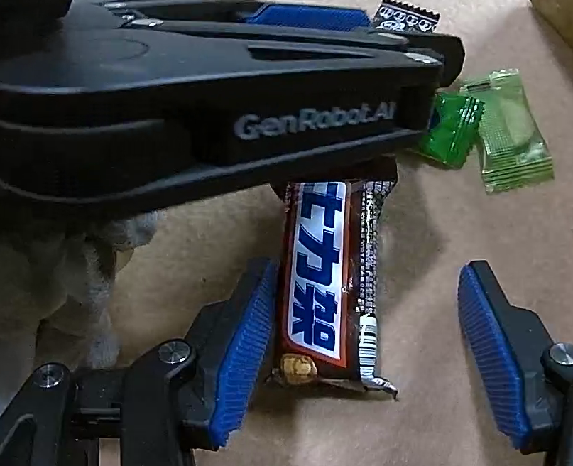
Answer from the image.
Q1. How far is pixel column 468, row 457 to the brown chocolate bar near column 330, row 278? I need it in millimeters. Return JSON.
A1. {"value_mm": 66}

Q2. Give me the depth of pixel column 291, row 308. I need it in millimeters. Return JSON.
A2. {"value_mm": 120}

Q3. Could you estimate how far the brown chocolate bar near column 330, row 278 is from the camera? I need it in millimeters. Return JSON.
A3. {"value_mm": 119}

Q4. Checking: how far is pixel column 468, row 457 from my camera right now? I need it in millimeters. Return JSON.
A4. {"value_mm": 106}

